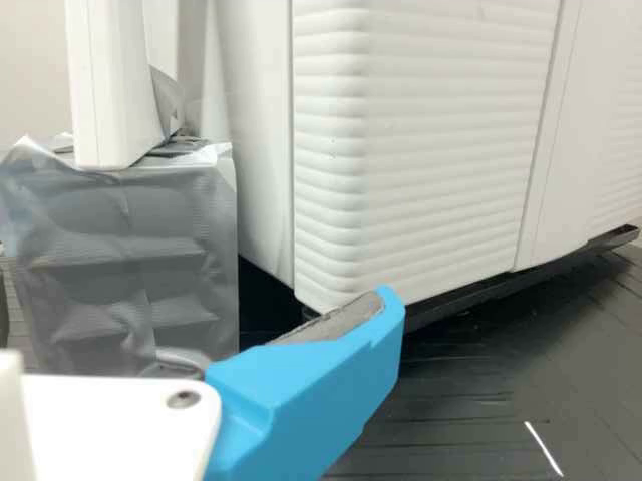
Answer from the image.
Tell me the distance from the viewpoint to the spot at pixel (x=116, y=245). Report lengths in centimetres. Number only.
18.7
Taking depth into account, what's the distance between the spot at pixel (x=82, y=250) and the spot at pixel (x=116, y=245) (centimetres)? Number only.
1.4
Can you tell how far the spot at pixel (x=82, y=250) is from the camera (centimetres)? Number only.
18.7
